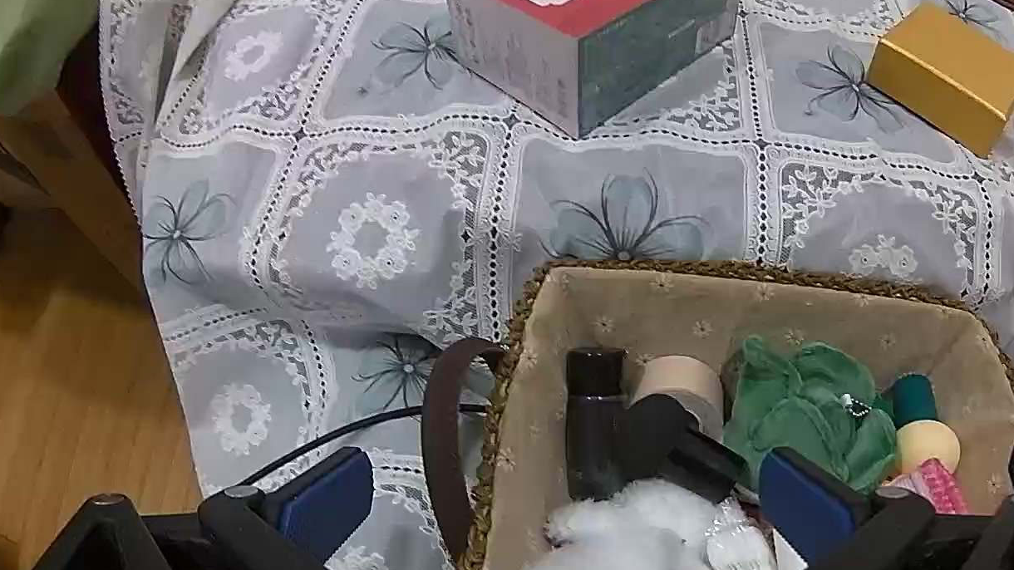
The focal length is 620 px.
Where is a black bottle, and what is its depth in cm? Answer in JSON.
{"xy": [593, 370], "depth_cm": 27.7}
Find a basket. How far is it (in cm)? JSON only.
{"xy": [652, 310], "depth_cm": 27.7}
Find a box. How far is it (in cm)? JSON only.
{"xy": [593, 6], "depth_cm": 25.3}
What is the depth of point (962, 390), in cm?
25.8
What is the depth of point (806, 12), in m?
0.35
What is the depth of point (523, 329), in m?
0.25
